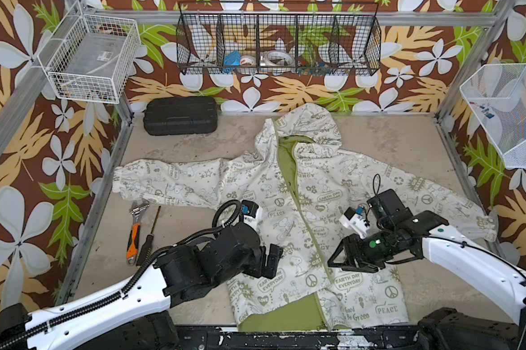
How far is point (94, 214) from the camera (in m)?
1.026
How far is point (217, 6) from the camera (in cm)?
93.7
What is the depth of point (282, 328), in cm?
79.1
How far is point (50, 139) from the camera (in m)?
0.835
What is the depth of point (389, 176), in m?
1.052
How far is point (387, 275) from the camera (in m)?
0.850
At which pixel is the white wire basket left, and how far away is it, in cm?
(93, 58), 87.3 cm
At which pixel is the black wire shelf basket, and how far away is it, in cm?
(231, 37), 97.7 cm
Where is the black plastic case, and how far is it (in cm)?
(163, 115), 116.1 cm
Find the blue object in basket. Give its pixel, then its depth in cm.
(234, 58), 94.4 cm
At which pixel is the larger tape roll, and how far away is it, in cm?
(286, 58), 99.5 cm
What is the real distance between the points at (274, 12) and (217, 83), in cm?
34.0
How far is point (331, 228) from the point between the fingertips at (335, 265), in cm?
15.0
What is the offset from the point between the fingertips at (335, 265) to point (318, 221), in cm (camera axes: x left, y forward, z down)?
1.6, 15.8, -7.3
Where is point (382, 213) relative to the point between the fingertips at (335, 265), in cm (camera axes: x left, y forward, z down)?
-8.0, -9.3, -14.4
